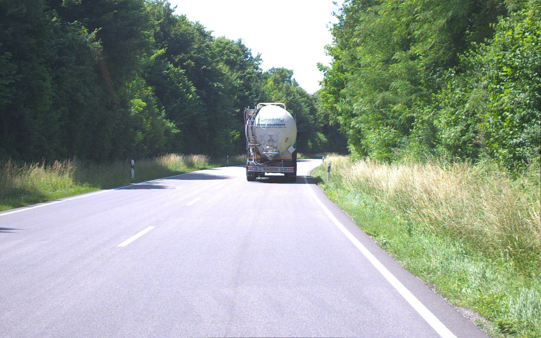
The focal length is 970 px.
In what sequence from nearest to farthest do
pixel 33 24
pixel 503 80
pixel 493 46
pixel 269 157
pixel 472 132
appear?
1. pixel 503 80
2. pixel 493 46
3. pixel 472 132
4. pixel 33 24
5. pixel 269 157

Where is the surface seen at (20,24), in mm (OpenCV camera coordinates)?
(-10564, -5962, 41040)

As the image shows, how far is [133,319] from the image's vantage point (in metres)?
8.75

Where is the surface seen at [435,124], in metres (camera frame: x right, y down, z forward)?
(6.20, -1.52, 35.93)

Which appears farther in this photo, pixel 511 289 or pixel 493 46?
pixel 493 46

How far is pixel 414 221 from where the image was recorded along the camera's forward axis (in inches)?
652

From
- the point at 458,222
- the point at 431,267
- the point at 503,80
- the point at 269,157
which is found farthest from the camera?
the point at 269,157

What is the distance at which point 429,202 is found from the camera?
1783cm

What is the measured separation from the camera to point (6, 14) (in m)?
39.3

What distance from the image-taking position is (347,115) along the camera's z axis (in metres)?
65.1

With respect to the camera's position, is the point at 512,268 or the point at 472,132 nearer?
the point at 512,268

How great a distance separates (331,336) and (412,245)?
23.5 ft

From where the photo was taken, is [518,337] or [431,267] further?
[431,267]

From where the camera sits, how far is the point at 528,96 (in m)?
20.5

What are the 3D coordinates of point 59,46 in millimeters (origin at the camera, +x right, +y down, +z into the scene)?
(-9878, -5590, 45458)

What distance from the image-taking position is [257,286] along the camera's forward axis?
11.0m

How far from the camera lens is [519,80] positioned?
22.1m

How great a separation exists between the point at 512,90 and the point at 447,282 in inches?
469

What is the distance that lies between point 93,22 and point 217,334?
45.0 m

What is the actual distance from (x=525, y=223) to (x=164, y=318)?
4.80 meters

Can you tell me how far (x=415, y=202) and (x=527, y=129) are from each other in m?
4.70

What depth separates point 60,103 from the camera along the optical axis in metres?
45.3

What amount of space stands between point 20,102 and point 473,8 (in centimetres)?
2216
